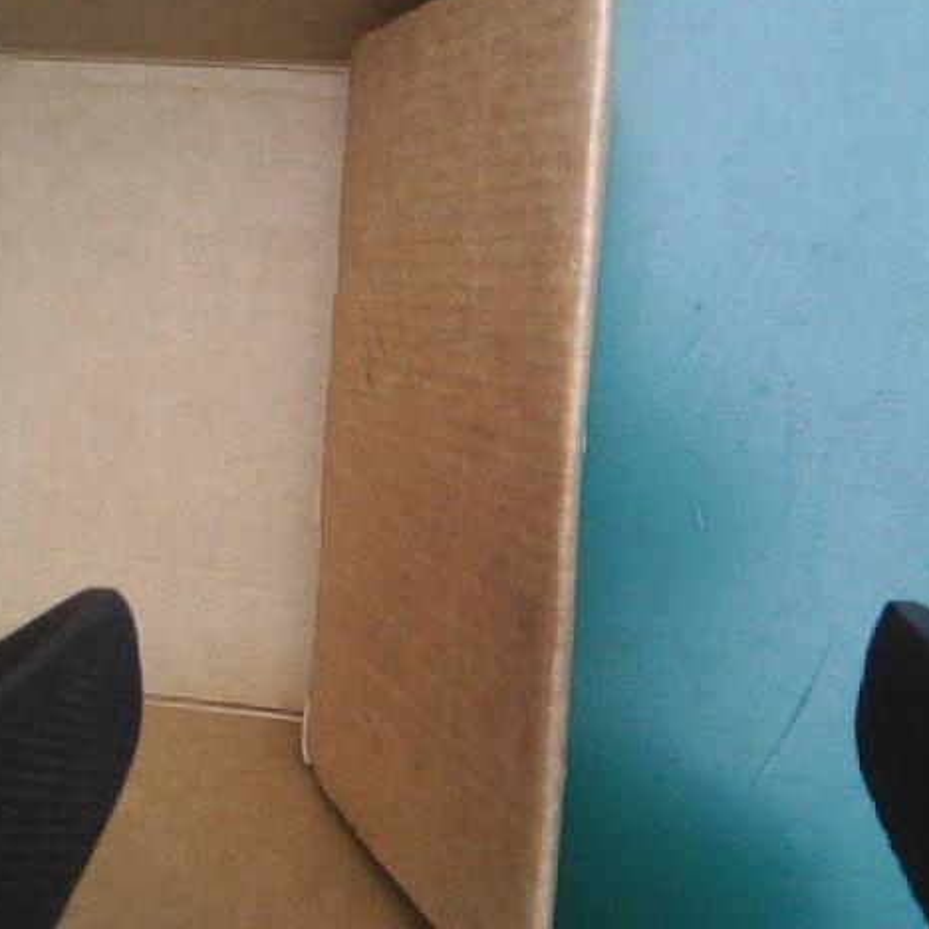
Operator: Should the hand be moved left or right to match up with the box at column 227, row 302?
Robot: Left.
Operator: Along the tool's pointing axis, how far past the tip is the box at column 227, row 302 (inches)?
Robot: 6.4in.
